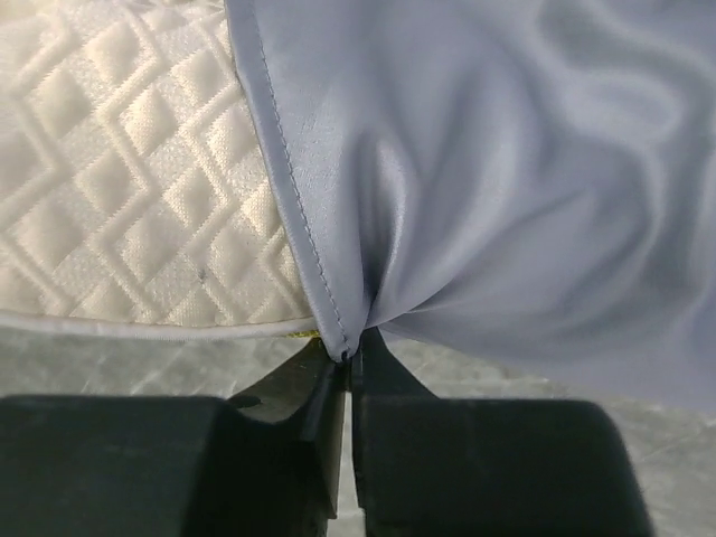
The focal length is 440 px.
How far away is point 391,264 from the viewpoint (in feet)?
0.359

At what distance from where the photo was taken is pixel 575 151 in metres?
0.135

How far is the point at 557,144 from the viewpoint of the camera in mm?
134

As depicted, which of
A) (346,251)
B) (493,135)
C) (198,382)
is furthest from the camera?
(198,382)

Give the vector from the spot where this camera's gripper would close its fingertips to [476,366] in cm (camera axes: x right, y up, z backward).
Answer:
(7.1, -4.2, -11.7)

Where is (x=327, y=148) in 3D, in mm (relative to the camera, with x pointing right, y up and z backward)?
(-9, 27, -101)

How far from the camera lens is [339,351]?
0.340ft

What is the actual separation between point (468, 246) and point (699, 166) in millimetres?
90

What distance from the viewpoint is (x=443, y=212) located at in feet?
0.384

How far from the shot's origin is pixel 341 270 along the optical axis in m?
0.101

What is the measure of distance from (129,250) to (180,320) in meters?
0.021

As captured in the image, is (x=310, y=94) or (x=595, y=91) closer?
(x=310, y=94)

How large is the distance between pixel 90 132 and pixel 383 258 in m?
0.078

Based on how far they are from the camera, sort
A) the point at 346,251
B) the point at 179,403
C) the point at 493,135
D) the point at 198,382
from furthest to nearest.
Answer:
the point at 198,382, the point at 493,135, the point at 346,251, the point at 179,403

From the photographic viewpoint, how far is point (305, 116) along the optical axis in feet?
0.336

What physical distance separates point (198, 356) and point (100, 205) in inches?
9.19

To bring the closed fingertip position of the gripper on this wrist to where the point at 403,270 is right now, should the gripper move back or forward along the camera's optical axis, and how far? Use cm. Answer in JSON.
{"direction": "back", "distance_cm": 3.8}

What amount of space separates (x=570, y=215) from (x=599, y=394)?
164mm

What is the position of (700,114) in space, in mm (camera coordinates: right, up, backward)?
(108, 49, -141)

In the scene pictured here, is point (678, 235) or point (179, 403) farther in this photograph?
point (678, 235)

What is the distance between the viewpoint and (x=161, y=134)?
107 mm

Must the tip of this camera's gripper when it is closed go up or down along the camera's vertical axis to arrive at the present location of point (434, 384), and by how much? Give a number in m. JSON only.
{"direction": "down", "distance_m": 0.055}

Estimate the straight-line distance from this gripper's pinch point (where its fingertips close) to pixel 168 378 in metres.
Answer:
0.239

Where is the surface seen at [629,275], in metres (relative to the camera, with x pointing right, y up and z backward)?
(0.085, -0.003, -0.141)

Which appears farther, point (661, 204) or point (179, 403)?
point (661, 204)

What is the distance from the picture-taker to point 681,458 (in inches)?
9.60
